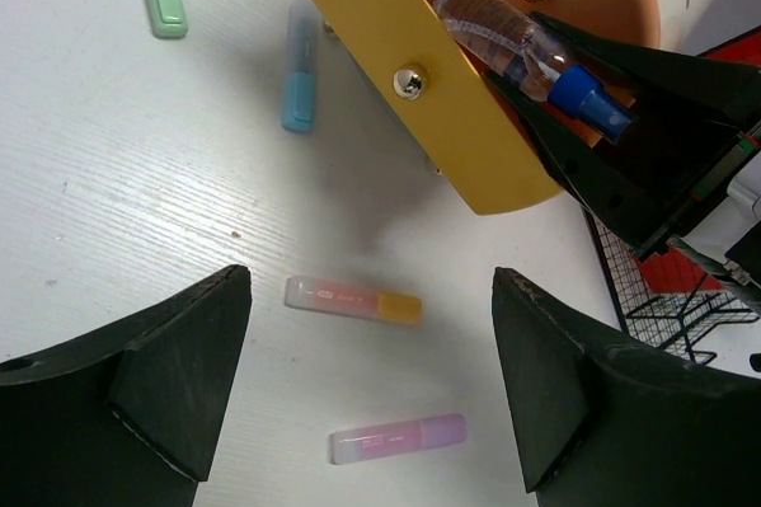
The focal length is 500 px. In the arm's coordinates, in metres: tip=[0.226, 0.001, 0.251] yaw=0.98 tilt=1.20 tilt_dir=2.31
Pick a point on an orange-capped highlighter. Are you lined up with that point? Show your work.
Orange-capped highlighter: pixel (310, 294)
Going straight down, the gripper lands at: (202, 318)
Offset right in the image: about 0.076 m
Offset up in the image: about 0.021 m
Image right, in the arm's axes = (cos(yaw), sin(yaw)) = (cos(0.98), sin(0.98)) = (0.557, 0.830)
Image up, in the arm's axes = (-sin(yaw), cos(yaw)) = (-0.830, 0.557)
Move = offset right * image right + offset up * image up = 0.076 * (0.557, 0.830) + 0.021 * (-0.830, 0.557) = (0.025, 0.075) m
Target = tip + move = (0.226, 0.001) + (0.025, 0.075) = (0.251, 0.076) m
Distance to move = sqrt(0.025^2 + 0.075^2) = 0.079 m
Lined up (within 0.02 m)? 0.079 >= 0.02, so no
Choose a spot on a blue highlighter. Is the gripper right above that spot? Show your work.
Blue highlighter: pixel (304, 19)
Going straight down, the gripper lands at: (202, 318)
Offset right in the image: about 0.056 m
Offset up in the image: about 0.254 m
Image right, in the arm's axes = (cos(yaw), sin(yaw)) = (cos(0.98), sin(0.98)) = (0.557, 0.830)
Image up, in the arm's axes = (-sin(yaw), cos(yaw)) = (-0.830, 0.557)
Move = offset right * image right + offset up * image up = 0.056 * (0.557, 0.830) + 0.254 * (-0.830, 0.557) = (-0.180, 0.188) m
Target = tip + move = (0.226, 0.001) + (-0.180, 0.188) = (0.046, 0.189) m
Distance to move = sqrt((-0.180)^2 + 0.188^2) = 0.260 m
Lined up (within 0.02 m)? 0.260 >= 0.02, so no
